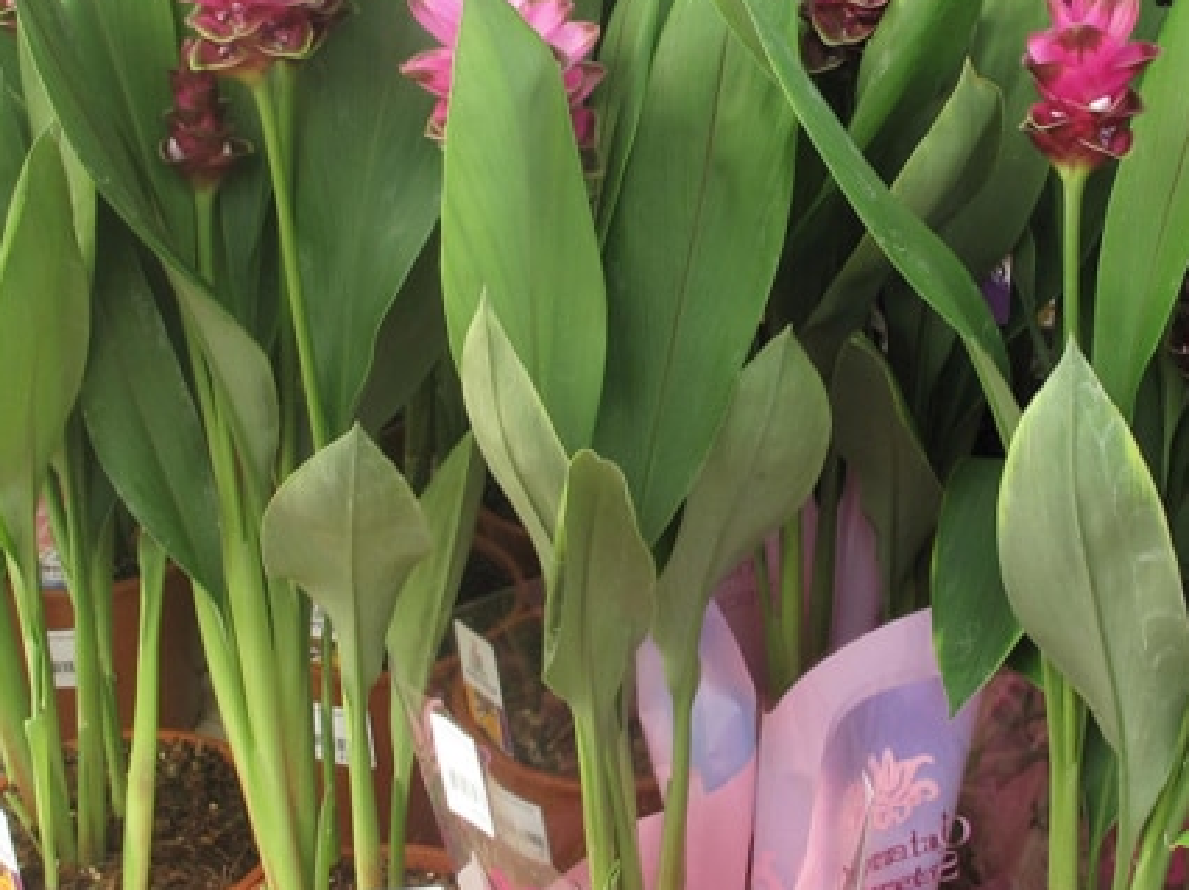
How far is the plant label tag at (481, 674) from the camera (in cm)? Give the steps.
Endpoints: (475, 617), (491, 747)
True size ≈ 5.2 cm
Apparent size = √((491 - 475)² + (747 - 617)²) = 131 px
Focal length ≈ 2560 px
Distance = focal length × true size / apparent size = 2560 × 5.2 / 131 = 101.6 cm
